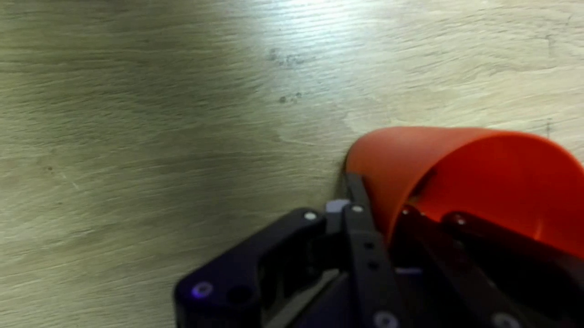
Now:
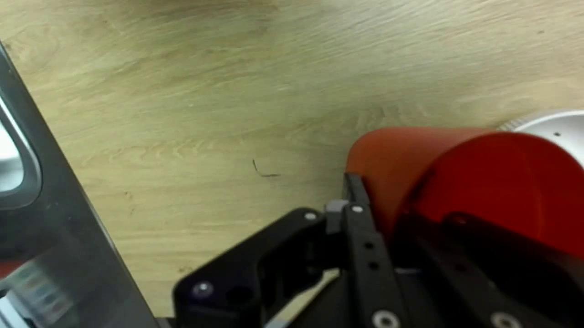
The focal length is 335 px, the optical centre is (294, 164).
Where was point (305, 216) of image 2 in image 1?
on the gripper
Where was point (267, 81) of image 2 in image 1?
hidden
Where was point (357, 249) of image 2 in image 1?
on the gripper
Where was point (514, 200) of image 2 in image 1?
moved
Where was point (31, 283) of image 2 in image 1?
out of view
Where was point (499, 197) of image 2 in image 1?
moved
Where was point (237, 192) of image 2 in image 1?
out of view
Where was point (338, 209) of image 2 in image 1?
on the gripper
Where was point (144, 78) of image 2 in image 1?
[109, 251]
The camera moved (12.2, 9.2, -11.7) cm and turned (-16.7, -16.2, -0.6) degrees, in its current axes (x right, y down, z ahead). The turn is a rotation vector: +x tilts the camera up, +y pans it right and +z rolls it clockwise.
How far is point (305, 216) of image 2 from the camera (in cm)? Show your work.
Match in image 1: it moves with the camera, so can't triangulate
Estimated depth ≈ 12.0 cm
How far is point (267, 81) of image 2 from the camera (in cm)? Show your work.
Match in image 1: hidden, so can't triangulate
Estimated depth ≈ 38.4 cm
